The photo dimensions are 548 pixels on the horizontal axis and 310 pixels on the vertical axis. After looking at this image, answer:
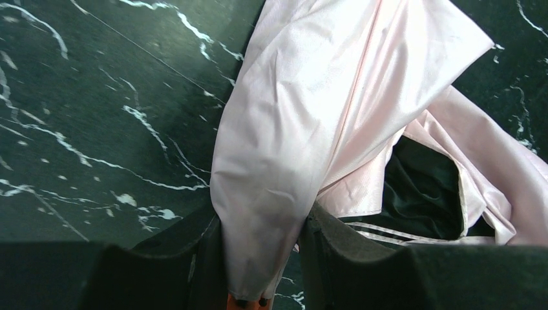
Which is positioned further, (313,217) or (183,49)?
(183,49)

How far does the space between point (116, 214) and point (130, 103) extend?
5.9cm

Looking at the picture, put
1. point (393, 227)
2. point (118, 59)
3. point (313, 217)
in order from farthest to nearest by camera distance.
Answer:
1. point (393, 227)
2. point (118, 59)
3. point (313, 217)

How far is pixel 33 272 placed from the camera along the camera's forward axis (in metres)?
0.032

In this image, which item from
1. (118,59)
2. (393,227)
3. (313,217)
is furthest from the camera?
(393,227)

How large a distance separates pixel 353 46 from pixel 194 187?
10.6 centimetres

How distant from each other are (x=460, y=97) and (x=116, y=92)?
0.196 m

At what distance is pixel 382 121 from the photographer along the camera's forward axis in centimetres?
13.5

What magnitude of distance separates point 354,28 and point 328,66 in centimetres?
2.2

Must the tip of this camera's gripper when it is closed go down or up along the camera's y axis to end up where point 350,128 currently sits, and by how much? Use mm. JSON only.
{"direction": "up", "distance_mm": 31}

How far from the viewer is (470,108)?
0.566ft

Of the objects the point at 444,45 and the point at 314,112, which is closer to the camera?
the point at 314,112

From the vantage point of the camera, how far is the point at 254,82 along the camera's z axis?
109 mm

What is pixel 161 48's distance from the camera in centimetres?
13.0

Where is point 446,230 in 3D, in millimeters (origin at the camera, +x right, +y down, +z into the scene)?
(117, 49, 183)

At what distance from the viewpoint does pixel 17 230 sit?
135mm

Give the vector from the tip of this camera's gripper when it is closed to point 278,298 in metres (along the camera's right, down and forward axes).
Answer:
(0.009, 0.078, 0.040)

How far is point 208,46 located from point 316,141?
7.2 cm

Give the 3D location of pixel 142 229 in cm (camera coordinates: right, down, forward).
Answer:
(-6.9, 3.9, 15.2)

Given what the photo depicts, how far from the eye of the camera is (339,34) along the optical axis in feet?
0.378

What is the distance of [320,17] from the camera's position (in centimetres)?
11.4

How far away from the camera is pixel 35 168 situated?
130 mm

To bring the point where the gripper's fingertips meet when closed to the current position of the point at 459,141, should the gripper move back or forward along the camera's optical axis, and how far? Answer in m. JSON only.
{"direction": "forward", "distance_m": 0.032}

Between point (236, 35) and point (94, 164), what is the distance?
0.309 feet

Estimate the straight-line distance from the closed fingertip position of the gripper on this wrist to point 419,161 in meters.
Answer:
0.103

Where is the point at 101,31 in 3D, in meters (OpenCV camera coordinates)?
(-0.074, -0.056, 0.122)
